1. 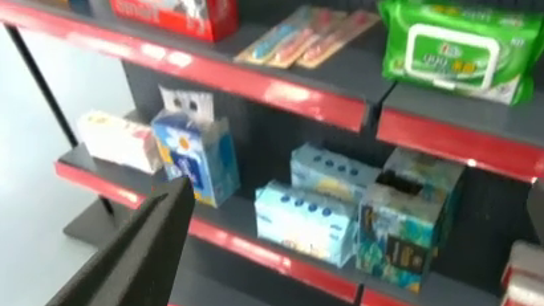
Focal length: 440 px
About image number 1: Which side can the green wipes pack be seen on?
Right.
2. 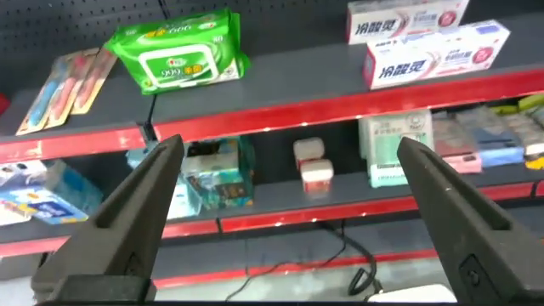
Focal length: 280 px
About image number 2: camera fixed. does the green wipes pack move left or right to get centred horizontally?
Right.
